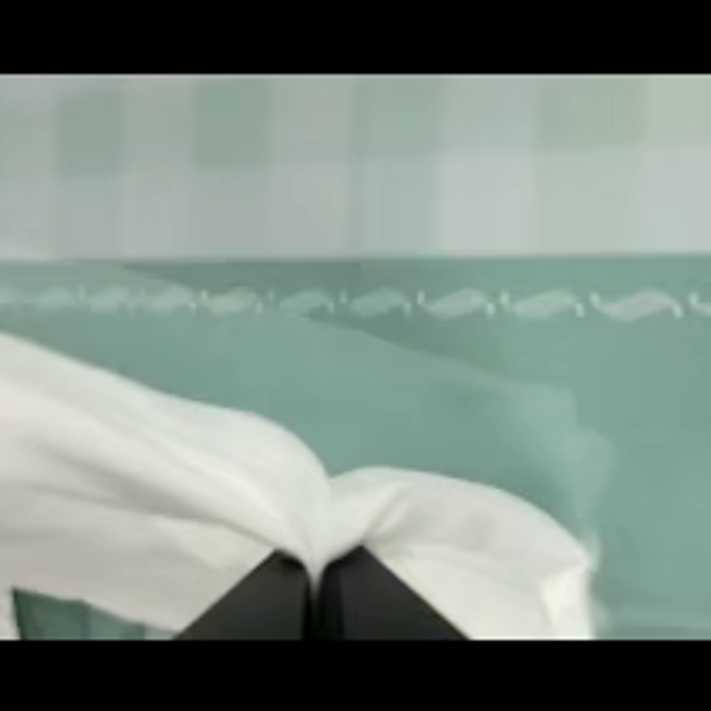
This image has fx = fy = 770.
Prompt: Which one is more in the foreground, point x=638, y=325 or point x=325, y=564? Answer in a sentence.
Response: Point x=325, y=564 is the nearer one.

Prompt: How far is point x=345, y=325 from point x=345, y=362? Answer in a sentence.
Response: I'd say 0.7 inches.

Prompt: Distance of point x=345, y=362 from the lens? Tell me briefly.
Response: Maybe 13.9 inches.

